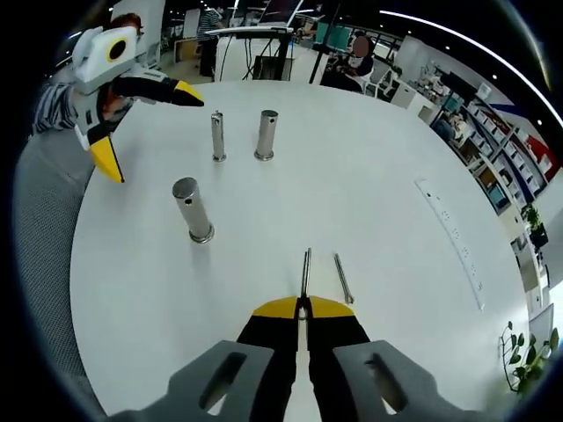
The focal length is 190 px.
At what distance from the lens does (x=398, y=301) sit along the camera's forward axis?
6.50 inches

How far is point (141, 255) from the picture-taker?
133 millimetres

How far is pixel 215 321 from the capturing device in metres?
0.124

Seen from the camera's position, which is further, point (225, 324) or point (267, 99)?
point (267, 99)

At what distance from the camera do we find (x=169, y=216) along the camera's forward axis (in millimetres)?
163

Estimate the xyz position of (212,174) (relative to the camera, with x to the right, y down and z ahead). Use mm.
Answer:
(-97, -48, 205)

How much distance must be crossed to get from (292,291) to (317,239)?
0.060 metres

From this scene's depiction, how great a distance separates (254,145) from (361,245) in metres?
0.195

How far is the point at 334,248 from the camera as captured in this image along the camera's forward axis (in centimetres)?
18.7

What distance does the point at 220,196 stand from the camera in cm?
19.1

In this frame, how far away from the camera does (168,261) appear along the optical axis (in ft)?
0.458

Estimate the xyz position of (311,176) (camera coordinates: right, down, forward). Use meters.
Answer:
(0.024, -0.050, 0.238)

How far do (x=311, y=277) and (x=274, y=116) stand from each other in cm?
17.4

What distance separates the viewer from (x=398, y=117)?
21.23 inches

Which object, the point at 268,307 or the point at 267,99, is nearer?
the point at 268,307

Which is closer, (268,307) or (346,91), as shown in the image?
(268,307)

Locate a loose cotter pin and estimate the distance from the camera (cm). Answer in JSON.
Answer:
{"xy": [342, 278], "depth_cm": 16.9}

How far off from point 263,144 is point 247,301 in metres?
0.178
